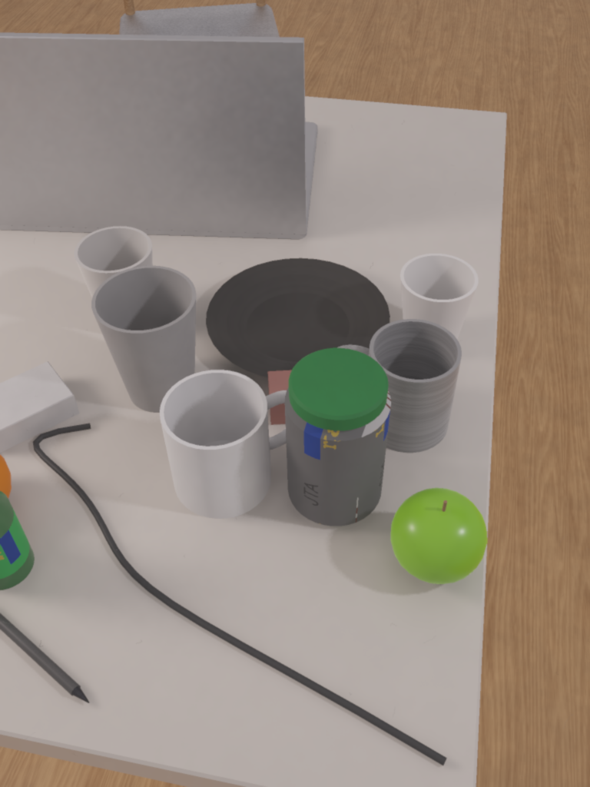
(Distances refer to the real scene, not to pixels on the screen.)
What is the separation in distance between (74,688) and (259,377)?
31.3cm

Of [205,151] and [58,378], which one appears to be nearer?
[58,378]

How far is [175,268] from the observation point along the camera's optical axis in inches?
33.17

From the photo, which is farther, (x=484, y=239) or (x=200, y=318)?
(x=484, y=239)

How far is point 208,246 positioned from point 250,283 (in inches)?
3.76

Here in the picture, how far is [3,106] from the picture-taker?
2.517ft

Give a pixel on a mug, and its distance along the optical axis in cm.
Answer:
[412, 397], 61.9 cm

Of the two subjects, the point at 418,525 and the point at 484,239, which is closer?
the point at 418,525

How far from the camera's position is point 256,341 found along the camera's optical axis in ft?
2.487

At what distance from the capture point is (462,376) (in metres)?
0.728

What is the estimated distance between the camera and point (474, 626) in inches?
22.09

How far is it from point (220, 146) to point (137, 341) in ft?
0.860

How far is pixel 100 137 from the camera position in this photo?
787mm

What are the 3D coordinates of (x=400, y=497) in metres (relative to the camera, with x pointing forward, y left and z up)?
(0.637, -0.084, -0.083)

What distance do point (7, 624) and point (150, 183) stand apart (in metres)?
0.466

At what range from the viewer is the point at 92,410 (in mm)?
707

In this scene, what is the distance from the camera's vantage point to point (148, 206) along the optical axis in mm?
851

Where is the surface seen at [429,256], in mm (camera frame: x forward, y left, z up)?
(726, -122, 124)
